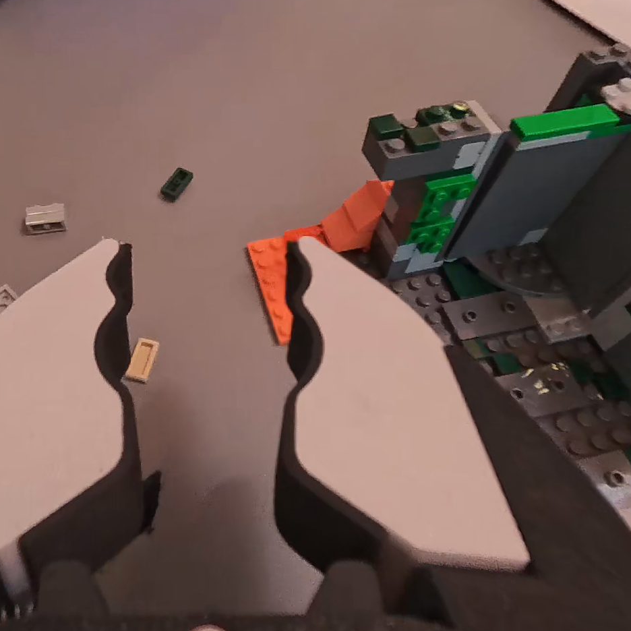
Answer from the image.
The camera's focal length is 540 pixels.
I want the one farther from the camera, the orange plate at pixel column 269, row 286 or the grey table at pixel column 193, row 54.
grey table
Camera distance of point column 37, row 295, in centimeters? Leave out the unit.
9.6
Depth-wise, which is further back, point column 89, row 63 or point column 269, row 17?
point column 269, row 17
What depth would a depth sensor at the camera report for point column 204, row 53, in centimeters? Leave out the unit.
29.1
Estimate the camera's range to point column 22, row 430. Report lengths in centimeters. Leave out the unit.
7.1
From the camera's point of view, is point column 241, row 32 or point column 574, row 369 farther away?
point column 241, row 32
